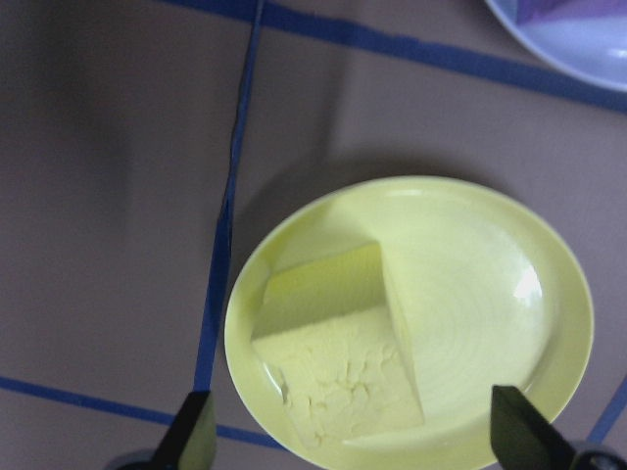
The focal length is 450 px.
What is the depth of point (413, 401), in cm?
19.5
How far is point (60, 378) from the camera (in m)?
0.280
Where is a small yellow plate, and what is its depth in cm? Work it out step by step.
Position in the image: (491, 294)
Edges: (225, 323), (594, 323)
Size in pixels = 594 − 225 = 369 px
Actual size ≈ 18.2 cm
Distance from the camera = focal length × actual size / size in pixels = 450 × 18.2 / 369 = 22.2 cm
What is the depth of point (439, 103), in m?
0.203
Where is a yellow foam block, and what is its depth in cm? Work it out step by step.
Position in the image: (338, 352)
Edges: (308, 265), (360, 435)
Size in pixels = √((360 − 308)² + (435 − 265)²) = 178 px
Actual size ≈ 8.1 cm
Distance from the camera = focal length × actual size / size in pixels = 450 × 8.1 / 178 = 20.5 cm
